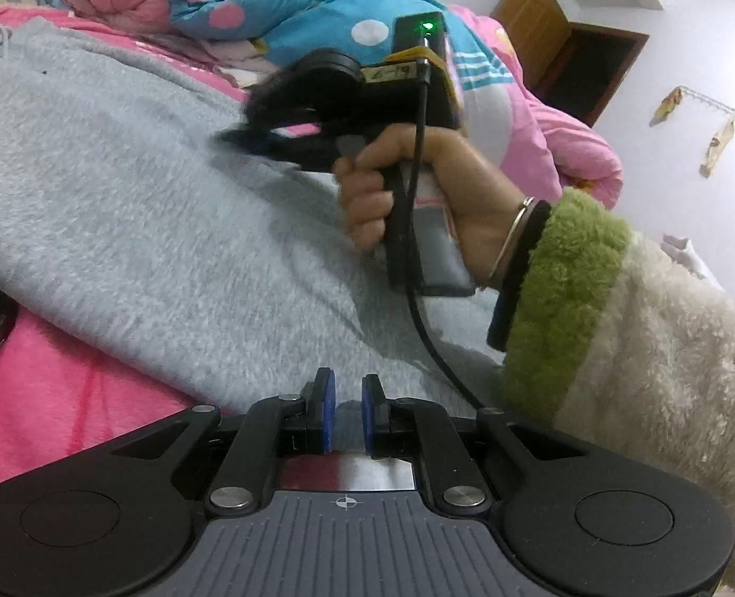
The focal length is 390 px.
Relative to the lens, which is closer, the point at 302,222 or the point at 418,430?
the point at 418,430

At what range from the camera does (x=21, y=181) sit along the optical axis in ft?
0.381

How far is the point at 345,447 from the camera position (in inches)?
5.38

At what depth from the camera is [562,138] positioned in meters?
0.687

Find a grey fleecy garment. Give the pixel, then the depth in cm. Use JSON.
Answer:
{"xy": [109, 197], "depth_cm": 14.8}

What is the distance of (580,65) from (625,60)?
1.498 feet

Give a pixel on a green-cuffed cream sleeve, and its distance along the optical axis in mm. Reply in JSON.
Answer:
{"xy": [572, 281], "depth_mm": 169}

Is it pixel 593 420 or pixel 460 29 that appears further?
pixel 460 29

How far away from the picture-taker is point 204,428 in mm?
84

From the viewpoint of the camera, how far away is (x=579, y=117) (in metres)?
2.128

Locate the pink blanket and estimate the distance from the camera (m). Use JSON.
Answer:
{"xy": [57, 418], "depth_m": 0.082}

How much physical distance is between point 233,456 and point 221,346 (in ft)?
0.229

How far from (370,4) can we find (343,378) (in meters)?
0.676

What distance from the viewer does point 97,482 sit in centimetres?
5.6

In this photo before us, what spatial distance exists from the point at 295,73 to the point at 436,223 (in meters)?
0.120

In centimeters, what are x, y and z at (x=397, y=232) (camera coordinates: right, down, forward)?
(1.6, -3.5, 20.9)

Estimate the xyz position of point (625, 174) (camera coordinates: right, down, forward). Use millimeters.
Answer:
(1401, -656, 1718)

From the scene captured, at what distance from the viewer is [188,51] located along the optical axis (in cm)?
57.3

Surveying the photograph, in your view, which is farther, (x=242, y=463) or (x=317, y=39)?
(x=317, y=39)

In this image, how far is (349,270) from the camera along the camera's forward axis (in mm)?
240

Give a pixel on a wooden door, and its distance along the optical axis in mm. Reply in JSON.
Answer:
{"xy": [534, 17], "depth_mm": 2050}
